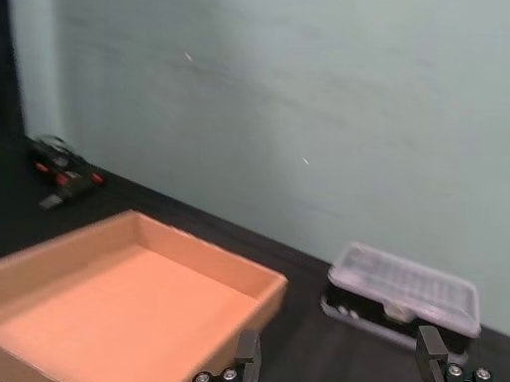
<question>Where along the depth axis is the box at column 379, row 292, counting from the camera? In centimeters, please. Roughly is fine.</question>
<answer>39cm</answer>
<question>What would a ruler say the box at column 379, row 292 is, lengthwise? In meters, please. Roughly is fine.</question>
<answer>0.15m</answer>
